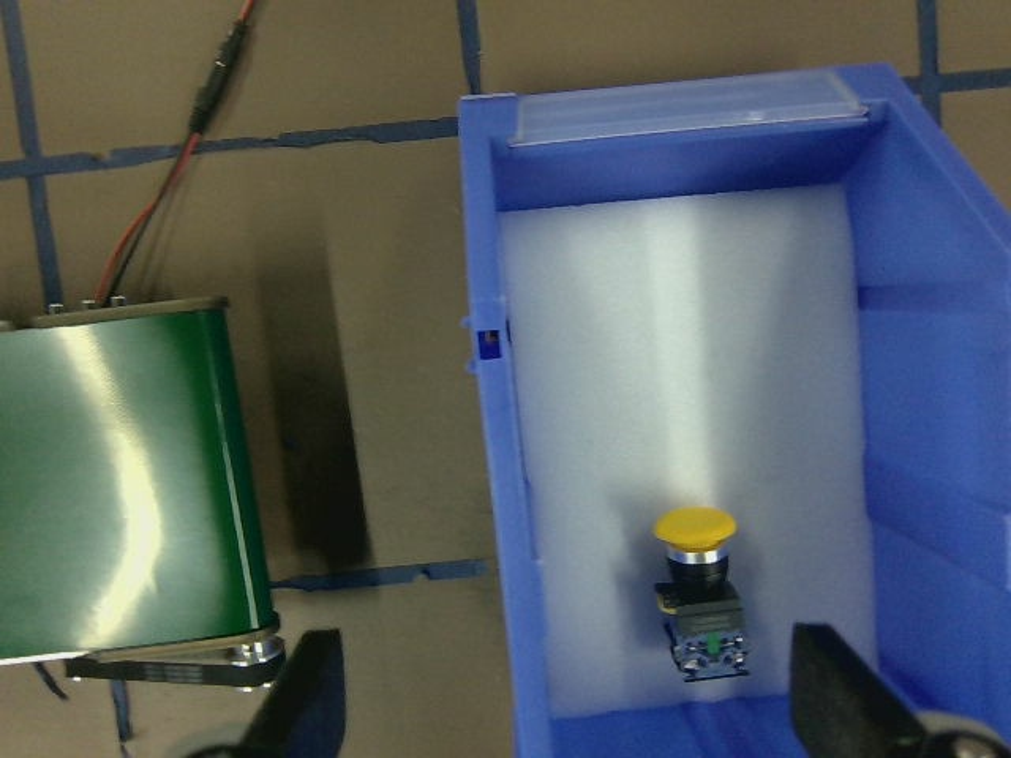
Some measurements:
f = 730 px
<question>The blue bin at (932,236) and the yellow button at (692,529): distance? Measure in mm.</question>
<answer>About 166 millimetres.</answer>
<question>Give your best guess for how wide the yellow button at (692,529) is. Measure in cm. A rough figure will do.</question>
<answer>About 4 centimetres.</answer>
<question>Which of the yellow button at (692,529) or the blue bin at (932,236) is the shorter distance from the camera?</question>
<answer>The blue bin.</answer>
